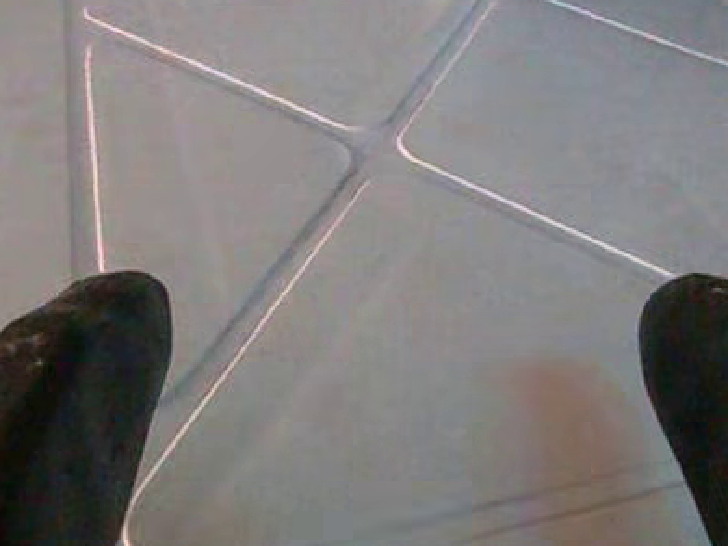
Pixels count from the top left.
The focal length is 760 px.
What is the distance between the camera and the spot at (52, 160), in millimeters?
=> around 162 millimeters
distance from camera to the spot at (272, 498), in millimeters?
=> around 115 millimeters
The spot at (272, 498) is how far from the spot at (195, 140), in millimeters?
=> around 92 millimeters
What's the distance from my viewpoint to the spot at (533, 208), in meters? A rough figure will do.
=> around 0.17 meters
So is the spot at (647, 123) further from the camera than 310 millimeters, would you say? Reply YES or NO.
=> NO
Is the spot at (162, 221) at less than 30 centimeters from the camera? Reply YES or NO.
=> YES
